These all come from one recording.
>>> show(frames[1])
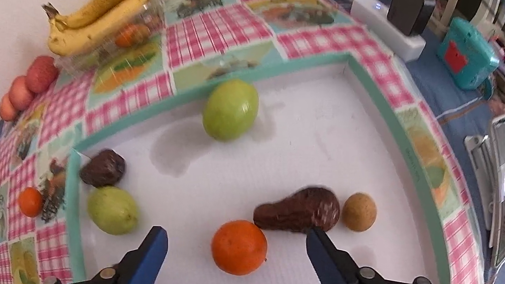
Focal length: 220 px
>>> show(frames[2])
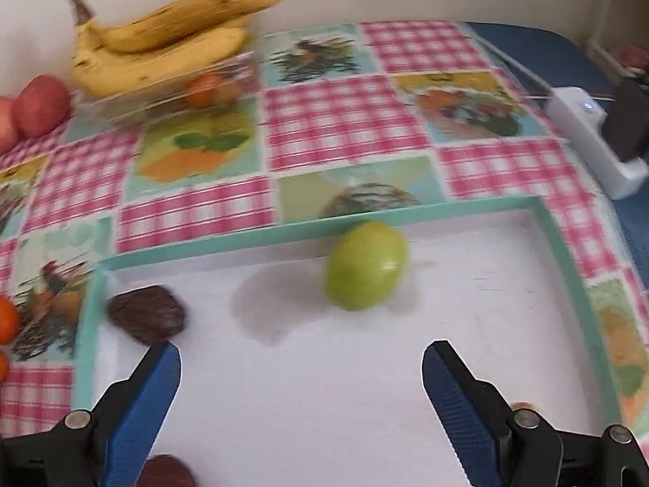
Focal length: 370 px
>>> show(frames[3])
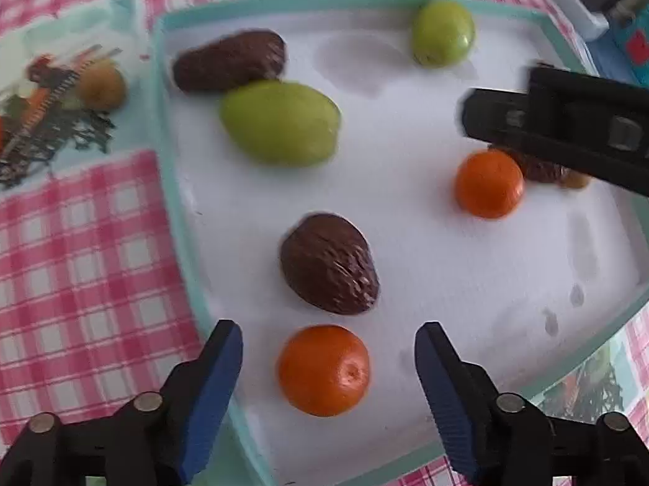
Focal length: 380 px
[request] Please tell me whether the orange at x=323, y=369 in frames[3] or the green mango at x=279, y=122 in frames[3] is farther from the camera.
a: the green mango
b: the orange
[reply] a
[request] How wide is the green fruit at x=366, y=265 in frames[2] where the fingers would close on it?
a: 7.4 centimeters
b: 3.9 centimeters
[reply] b
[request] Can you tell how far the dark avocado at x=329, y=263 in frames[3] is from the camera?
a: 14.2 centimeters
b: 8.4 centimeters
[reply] a
